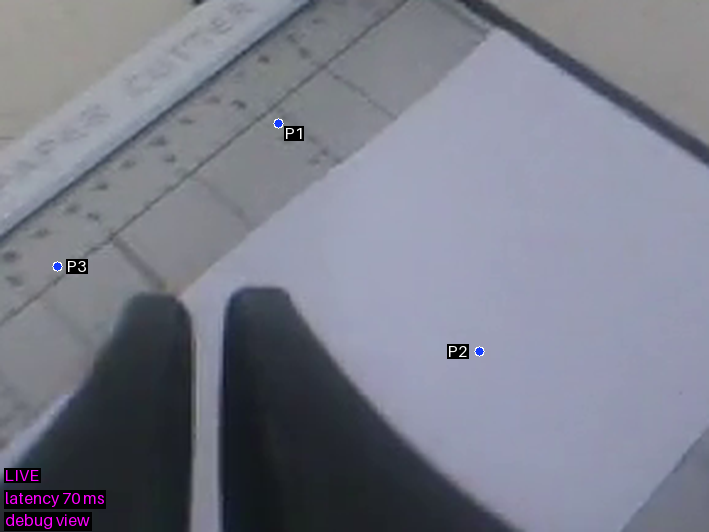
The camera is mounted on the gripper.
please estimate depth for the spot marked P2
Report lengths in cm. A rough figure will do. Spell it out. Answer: Thirty centimetres.
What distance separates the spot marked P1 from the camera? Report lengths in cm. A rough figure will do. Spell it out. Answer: Thirty-two centimetres.
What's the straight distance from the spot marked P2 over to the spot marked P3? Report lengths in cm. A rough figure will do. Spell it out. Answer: Ten centimetres.
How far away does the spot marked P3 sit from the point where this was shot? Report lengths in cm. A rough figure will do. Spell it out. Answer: Twenty-nine centimetres.
